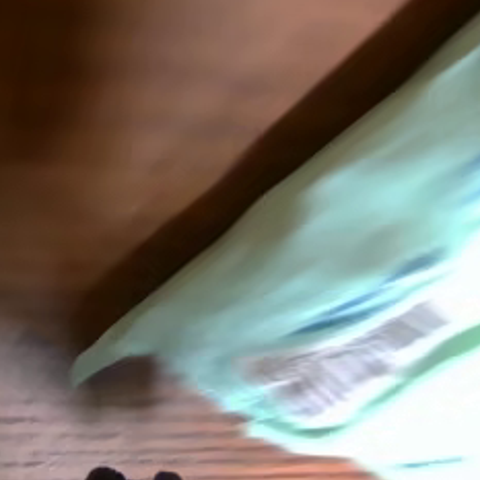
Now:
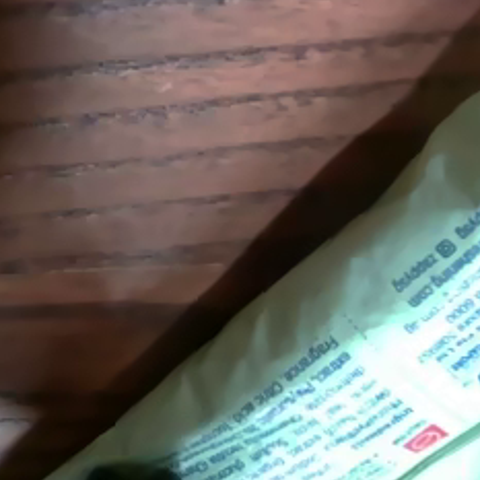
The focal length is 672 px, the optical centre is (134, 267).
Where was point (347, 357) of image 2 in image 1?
out of view
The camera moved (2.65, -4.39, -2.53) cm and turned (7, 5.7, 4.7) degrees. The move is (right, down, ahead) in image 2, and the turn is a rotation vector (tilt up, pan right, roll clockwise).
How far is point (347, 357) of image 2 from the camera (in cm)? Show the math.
Same point in image 1: out of view, so can't triangulate
Depth ≈ 8.0 cm
